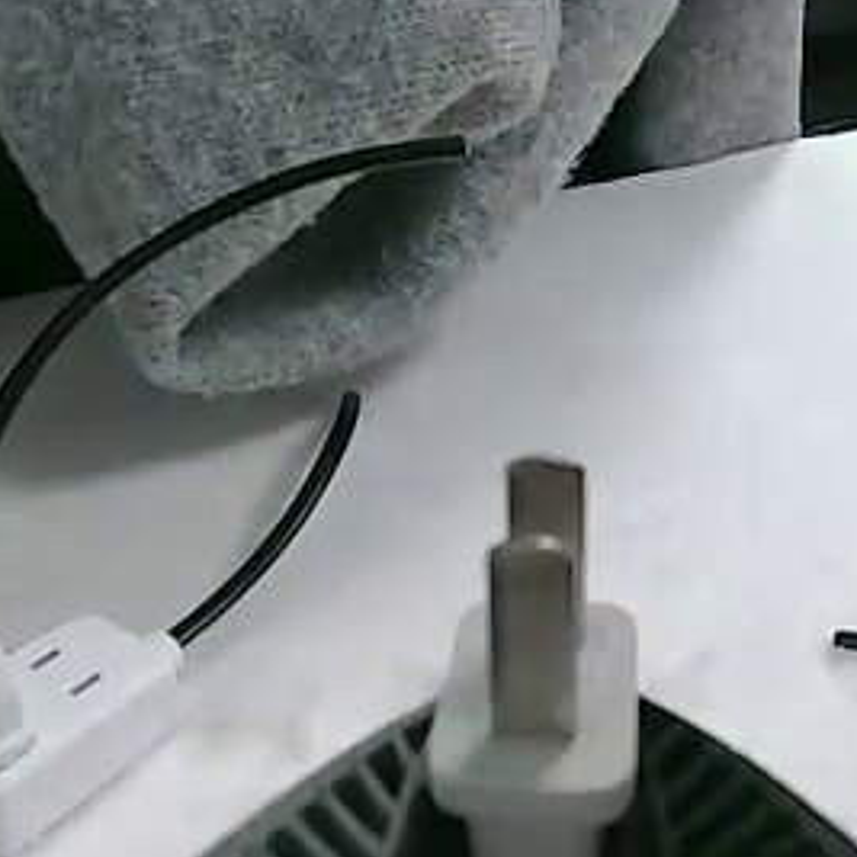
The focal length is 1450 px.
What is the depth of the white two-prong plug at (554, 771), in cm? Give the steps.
Physical span ≈ 1.6 cm
Endpoints: (427, 766), (632, 775)
Span in the image = √((632 - 427)² + (775 - 766)²) = 205 px
Distance = focal length × physical span / span in the image = 1450 × 1.6 / 205 = 11.3 cm
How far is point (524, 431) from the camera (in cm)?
41.3
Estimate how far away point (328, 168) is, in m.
0.32
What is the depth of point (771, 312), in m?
0.47
